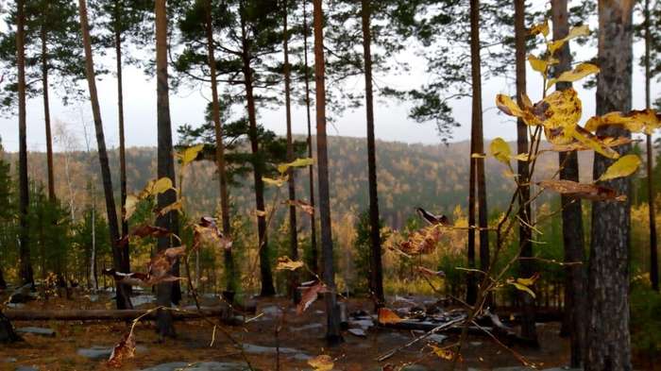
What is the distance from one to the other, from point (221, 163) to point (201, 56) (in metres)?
3.09

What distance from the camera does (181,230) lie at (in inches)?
751

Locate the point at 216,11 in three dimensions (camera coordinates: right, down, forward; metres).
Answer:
(-3.21, -4.90, 13.59)

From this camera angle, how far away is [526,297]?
30.6 feet

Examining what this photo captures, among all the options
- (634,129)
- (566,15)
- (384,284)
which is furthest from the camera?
(384,284)

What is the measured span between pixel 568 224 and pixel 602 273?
285 centimetres

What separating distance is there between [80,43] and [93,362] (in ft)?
39.6

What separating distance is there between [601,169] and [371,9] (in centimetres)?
863

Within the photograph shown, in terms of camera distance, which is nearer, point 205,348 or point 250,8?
point 205,348

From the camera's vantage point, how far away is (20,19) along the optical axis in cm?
1367

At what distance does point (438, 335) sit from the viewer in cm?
1023

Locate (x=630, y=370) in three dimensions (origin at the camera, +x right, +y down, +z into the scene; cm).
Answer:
(242, 150, 389)

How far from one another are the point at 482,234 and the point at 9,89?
1511 centimetres

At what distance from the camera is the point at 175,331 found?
9.12m

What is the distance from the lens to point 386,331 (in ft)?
36.0

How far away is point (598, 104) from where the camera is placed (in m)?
3.86

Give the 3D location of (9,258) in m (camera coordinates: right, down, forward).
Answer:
(-13.46, 3.05, 20.20)

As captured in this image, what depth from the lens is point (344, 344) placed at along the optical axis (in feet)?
31.3

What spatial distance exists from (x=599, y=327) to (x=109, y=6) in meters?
14.5

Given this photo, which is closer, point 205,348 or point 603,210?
point 603,210

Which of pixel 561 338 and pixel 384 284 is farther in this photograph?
pixel 384 284

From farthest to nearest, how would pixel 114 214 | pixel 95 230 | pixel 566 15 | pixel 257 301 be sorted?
pixel 95 230, pixel 257 301, pixel 114 214, pixel 566 15

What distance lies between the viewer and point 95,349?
7422 mm
